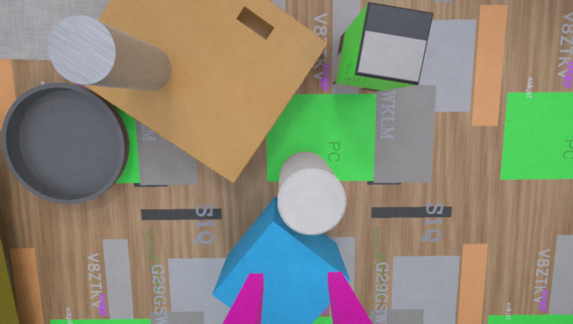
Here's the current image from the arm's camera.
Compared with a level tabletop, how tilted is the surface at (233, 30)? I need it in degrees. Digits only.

0

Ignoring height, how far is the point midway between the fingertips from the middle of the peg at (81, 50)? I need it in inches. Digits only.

4.4

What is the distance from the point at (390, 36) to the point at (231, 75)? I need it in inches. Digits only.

3.6

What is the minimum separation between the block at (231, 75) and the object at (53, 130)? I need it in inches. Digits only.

0.2

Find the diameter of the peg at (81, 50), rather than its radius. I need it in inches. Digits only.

1.0

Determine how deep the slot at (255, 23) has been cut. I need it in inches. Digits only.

0.5

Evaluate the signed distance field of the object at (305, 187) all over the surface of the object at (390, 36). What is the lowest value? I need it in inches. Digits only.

1.8

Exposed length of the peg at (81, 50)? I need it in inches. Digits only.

2.6

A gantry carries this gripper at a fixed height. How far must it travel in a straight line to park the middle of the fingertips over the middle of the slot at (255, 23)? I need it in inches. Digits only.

4.2

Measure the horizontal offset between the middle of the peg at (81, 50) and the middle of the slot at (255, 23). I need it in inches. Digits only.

2.5

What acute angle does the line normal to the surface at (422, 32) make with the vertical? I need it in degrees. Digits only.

0

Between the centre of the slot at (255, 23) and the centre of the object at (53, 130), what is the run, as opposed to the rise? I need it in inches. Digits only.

5.5

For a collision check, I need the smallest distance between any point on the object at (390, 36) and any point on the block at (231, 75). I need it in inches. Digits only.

0.3

